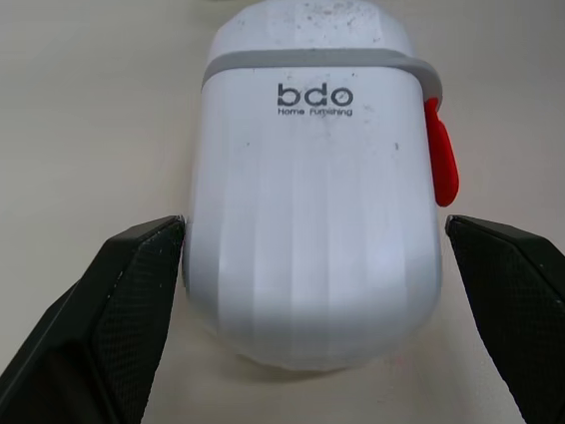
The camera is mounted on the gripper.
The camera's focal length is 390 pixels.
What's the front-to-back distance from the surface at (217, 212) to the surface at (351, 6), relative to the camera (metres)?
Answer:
0.028 metres
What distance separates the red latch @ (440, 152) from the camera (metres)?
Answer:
0.110 metres
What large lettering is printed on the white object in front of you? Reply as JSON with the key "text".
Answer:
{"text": "bdo"}
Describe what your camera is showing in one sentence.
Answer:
A white container with ridged sides, a grey band and a red piece on its right side sits on a pale surface between two black gripper fingers.
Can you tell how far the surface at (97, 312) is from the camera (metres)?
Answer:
0.060 metres
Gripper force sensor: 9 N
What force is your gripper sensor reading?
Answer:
9 N
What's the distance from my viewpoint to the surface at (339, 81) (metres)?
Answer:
0.103 metres
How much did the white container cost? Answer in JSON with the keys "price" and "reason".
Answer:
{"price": null, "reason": "I can't tell the price from the photo."}
